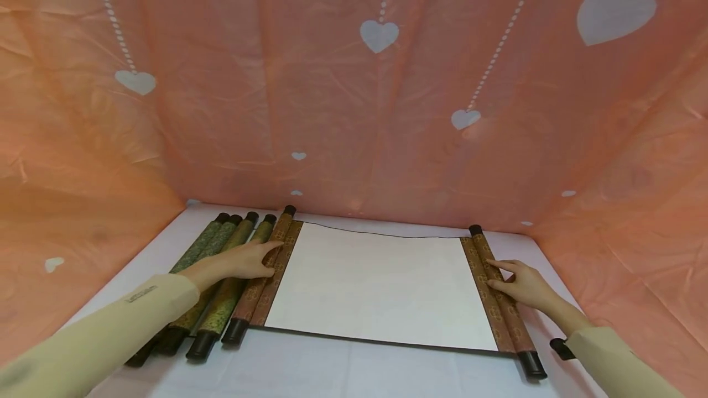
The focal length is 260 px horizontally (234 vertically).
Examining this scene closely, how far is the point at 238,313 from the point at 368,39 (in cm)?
55.9

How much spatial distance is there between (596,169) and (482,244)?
0.287m

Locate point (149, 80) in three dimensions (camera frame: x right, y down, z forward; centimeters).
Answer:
(-37.2, -23.4, 46.7)

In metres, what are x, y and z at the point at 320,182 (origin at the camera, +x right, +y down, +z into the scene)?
(-0.091, -0.043, 0.645)

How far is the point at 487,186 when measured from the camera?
656 millimetres

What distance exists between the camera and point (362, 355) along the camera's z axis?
461 millimetres

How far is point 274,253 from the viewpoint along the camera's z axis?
59.6 centimetres

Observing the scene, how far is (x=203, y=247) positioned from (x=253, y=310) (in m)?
0.221

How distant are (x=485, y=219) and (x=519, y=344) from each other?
37.5 centimetres

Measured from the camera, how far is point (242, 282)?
1.722 feet

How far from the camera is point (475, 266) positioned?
62.0 centimetres

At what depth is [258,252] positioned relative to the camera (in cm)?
49.8

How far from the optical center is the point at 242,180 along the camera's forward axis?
0.663 meters

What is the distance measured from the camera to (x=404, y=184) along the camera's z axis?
651 millimetres

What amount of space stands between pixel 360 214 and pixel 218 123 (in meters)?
0.431

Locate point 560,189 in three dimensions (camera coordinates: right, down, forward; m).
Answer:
(0.458, -0.021, 0.592)

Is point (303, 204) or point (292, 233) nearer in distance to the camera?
point (292, 233)

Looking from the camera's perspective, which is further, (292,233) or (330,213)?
(330,213)

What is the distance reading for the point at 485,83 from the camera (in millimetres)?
471

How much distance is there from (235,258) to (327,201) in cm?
30.8
